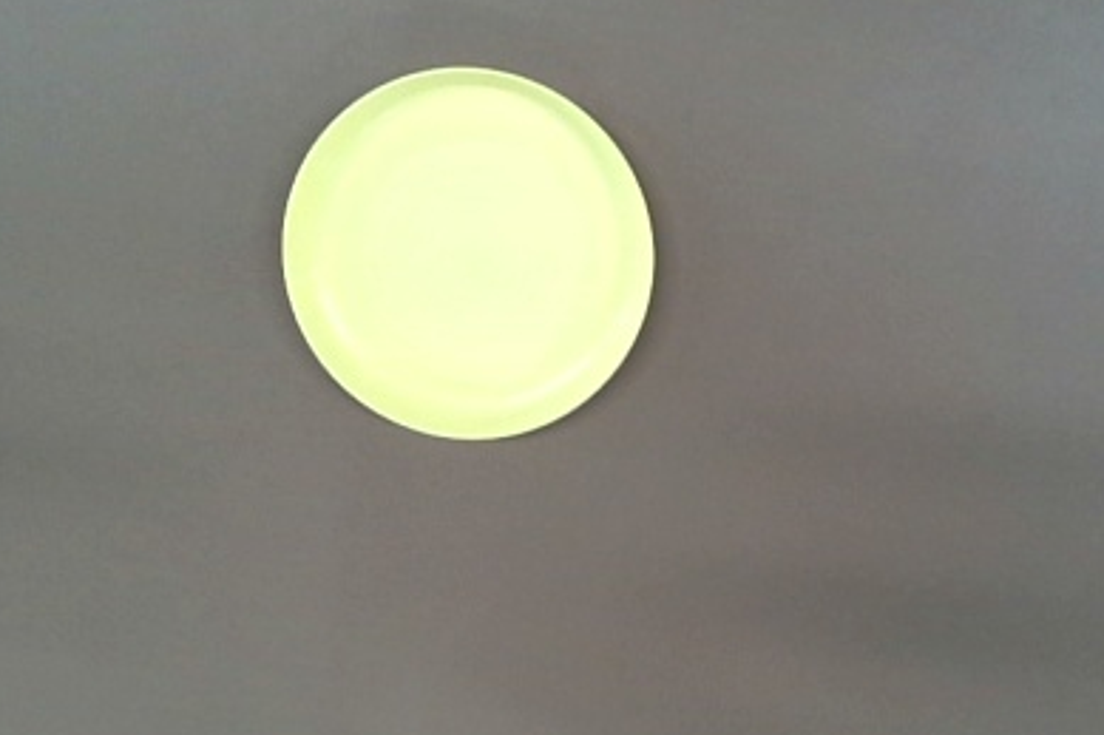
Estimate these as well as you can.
Operator: Not the length, the width: how wide is the yellow plate? I need it in cm. Just the number.
Robot: 18.5
Operator: Find the distance between the yellow plate and the camera. I need it in cm. Just the number.
Robot: 56.1
